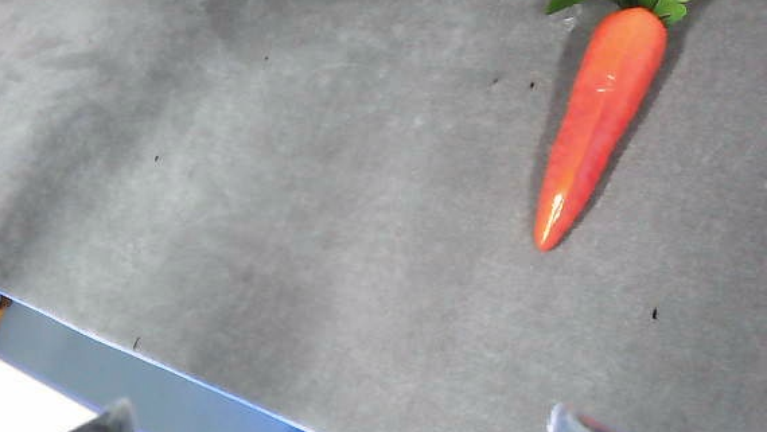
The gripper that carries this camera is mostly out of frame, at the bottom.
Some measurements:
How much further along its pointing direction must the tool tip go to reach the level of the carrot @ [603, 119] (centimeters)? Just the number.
22.9

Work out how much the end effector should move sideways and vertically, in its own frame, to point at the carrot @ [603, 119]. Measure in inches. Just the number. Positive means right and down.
[5.5, -1.8]

